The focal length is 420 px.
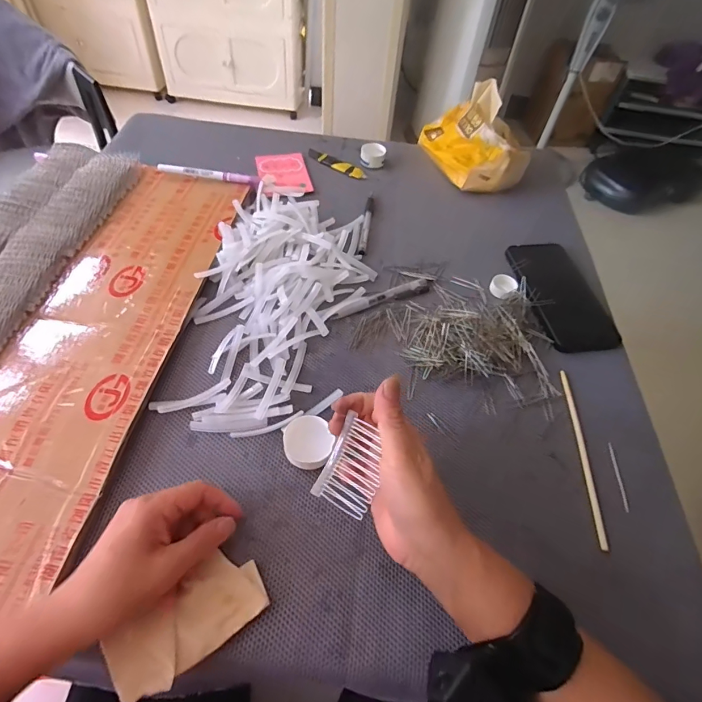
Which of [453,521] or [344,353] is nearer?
[453,521]

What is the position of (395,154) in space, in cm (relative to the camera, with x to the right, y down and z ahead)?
(6.9, -30.5, 65.9)

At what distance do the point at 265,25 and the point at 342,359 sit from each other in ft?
7.036

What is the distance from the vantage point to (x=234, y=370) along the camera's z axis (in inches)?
16.25

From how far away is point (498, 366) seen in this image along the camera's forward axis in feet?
1.373

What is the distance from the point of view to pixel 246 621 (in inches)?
11.29

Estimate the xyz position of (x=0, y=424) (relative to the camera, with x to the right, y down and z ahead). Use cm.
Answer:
(-29.4, 6.2, 35.6)

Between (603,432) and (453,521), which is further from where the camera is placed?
(603,432)

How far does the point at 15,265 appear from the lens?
0.454 metres

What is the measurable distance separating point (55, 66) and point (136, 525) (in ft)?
4.050

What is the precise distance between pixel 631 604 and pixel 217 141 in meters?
0.747

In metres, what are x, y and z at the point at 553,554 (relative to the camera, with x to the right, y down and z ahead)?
(0.157, 0.158, 0.329)

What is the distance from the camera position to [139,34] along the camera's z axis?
2.029 m

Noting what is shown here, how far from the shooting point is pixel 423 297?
48.9 cm

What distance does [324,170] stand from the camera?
63.2 cm

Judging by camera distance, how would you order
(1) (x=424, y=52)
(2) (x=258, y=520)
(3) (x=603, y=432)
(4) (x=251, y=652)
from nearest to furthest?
(4) (x=251, y=652) → (2) (x=258, y=520) → (3) (x=603, y=432) → (1) (x=424, y=52)

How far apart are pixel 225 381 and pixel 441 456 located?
0.212 m

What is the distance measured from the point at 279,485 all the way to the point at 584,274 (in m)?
0.445

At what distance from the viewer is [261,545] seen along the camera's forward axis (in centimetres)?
32.4

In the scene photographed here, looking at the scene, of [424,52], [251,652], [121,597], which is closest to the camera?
[121,597]

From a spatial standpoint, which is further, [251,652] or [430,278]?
[430,278]

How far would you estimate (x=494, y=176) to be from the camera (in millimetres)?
602

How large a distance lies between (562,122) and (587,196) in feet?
1.289
